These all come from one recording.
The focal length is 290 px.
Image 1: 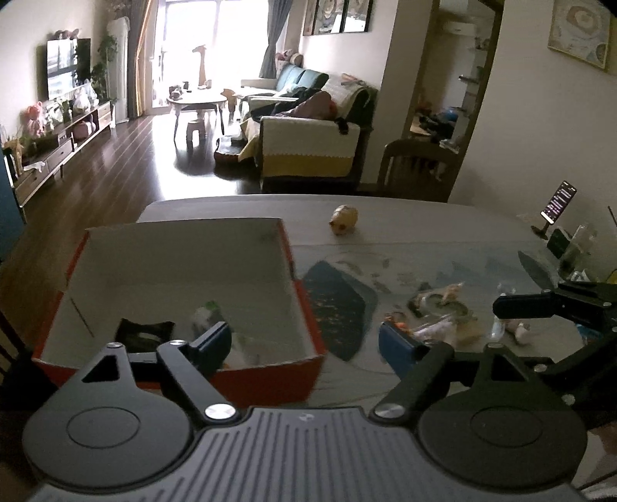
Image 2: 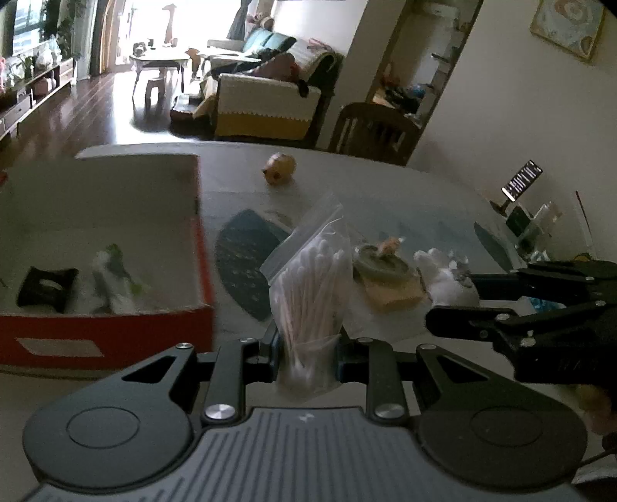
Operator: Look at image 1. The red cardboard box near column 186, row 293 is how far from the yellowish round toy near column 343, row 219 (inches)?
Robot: 12.5
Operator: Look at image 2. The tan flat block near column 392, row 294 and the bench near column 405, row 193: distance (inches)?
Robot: 14.4
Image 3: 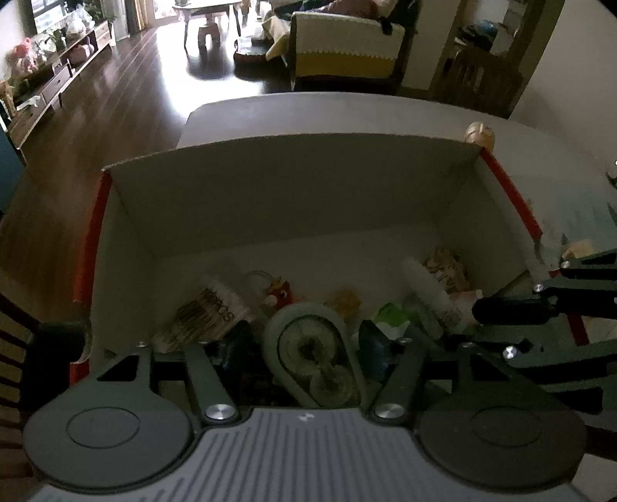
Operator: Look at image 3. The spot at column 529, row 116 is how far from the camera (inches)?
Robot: 35.3
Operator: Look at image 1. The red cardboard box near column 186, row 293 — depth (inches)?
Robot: 15.7
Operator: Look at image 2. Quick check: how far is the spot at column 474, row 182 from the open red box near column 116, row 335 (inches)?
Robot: 49.5
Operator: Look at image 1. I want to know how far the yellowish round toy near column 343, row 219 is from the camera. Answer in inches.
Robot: 21.6
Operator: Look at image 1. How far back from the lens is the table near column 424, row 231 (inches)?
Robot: 25.0
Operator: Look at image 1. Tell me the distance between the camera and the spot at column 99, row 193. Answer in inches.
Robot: 77.2
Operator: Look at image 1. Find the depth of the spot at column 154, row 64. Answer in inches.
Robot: 132.4
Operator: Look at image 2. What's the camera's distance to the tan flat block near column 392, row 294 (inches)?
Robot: 14.6
